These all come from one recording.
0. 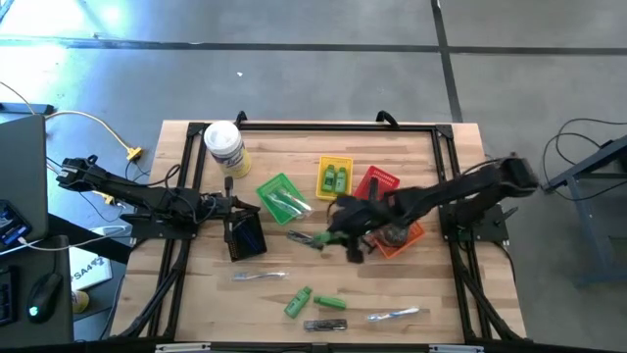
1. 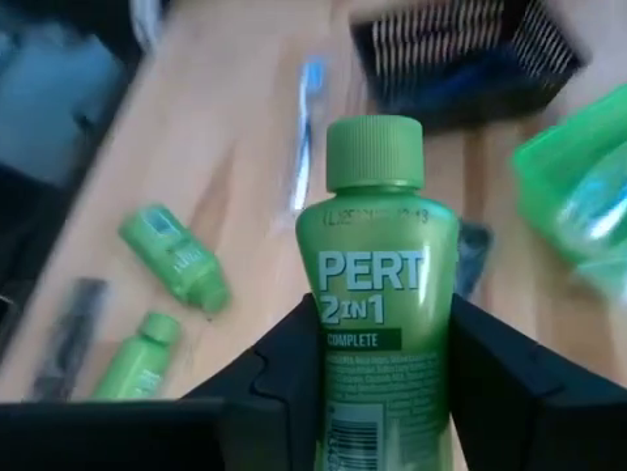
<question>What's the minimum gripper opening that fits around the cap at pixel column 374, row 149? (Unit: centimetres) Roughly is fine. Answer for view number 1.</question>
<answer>2 cm</answer>
